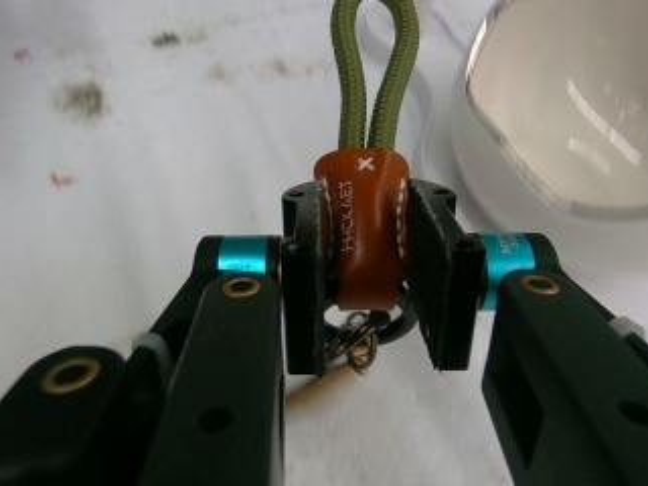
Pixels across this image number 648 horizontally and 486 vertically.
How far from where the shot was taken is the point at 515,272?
77 millimetres

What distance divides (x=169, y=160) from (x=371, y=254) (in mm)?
161

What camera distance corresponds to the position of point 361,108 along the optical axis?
114 mm

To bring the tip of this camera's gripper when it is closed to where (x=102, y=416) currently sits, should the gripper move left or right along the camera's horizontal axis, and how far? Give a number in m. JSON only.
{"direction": "left", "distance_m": 0.036}

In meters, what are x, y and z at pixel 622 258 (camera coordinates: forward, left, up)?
(0.172, -0.119, -0.006)

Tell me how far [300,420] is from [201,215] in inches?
4.07

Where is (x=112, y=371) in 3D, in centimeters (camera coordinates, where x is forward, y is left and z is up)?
(5.7, 2.7, -1.7)

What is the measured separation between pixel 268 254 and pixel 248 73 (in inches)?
8.23

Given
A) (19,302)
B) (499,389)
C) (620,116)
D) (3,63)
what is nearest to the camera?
(499,389)

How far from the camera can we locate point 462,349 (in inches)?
3.41

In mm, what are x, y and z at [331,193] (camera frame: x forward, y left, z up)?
(104, -2, 12)

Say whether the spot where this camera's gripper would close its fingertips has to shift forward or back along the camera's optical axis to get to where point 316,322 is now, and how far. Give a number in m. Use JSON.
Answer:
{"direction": "back", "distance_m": 0.026}

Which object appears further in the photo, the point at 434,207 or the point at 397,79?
the point at 397,79

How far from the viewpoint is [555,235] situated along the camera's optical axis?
164 millimetres

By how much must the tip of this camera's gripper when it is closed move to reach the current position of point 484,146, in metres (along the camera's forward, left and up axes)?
(0.053, -0.051, 0.043)

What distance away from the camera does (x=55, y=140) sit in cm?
22.3

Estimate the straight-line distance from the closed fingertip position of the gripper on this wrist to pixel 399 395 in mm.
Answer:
89

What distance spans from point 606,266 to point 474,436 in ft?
0.287

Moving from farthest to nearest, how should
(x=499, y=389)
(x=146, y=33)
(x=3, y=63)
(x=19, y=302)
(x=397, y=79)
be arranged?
(x=146, y=33)
(x=3, y=63)
(x=19, y=302)
(x=397, y=79)
(x=499, y=389)

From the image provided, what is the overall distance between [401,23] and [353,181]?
0.196 feet

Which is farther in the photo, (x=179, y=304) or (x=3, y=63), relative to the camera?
(x=3, y=63)

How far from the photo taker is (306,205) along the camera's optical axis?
97 mm

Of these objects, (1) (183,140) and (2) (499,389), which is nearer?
(2) (499,389)

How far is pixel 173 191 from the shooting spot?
21.5 centimetres

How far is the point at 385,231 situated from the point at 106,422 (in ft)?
0.216

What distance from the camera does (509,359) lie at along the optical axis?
74 mm

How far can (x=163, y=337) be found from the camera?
0.072 metres
